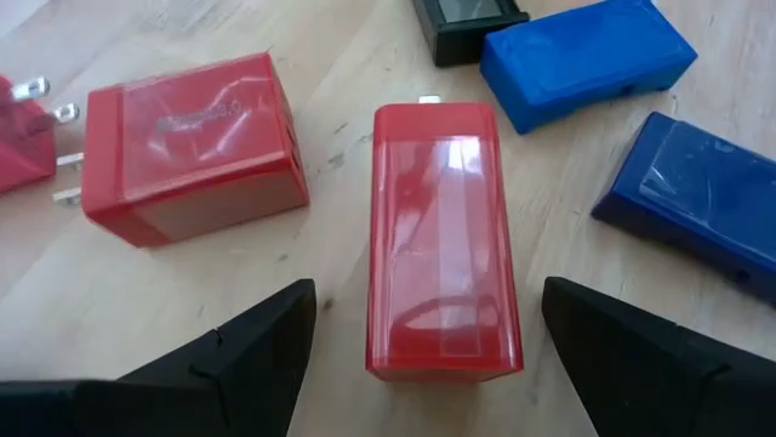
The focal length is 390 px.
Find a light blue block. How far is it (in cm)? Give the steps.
Pixel: (587, 61)
Endpoints: (491, 88), (676, 30)
Span in the image = √((676 - 491)² + (88 - 30)²) = 194 px
Real span ≈ 6.5 cm
Distance = focal length × real span / span in the image = 390 × 6.5 / 194 = 13.1 cm
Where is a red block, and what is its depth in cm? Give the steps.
Pixel: (443, 237)
Endpoints: (370, 242), (509, 242)
Span in the image = 509 - 370 = 139 px
Real span ≈ 2.7 cm
Distance = focal length × real span / span in the image = 390 × 2.7 / 139 = 7.6 cm
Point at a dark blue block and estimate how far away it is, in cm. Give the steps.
Pixel: (702, 199)
Endpoints: (686, 251), (737, 146)
Span in the image = √((737 - 686)² + (251 - 146)²) = 117 px
Real span ≈ 3.4 cm
Distance = focal length × real span / span in the image = 390 × 3.4 / 117 = 11.3 cm
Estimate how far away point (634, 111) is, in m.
0.141
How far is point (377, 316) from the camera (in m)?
0.072
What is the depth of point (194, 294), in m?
0.120
